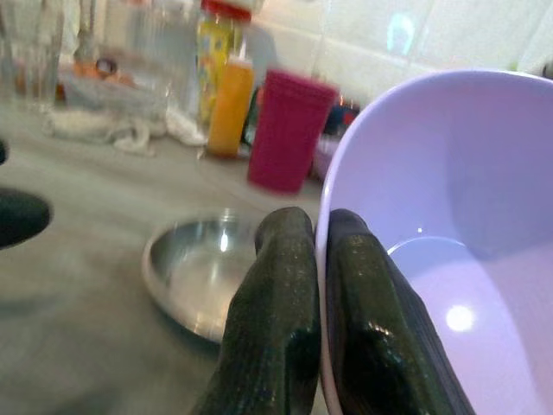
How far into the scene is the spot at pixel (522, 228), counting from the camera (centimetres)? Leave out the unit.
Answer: 14.0
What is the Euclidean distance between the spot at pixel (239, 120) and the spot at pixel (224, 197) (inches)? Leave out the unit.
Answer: 6.7
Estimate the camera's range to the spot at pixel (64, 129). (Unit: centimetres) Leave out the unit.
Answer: 48.0
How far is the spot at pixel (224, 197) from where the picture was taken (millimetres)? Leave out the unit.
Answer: 439
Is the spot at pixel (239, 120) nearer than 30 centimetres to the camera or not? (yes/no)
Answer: no
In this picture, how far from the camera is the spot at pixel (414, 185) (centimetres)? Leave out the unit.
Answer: 13.3
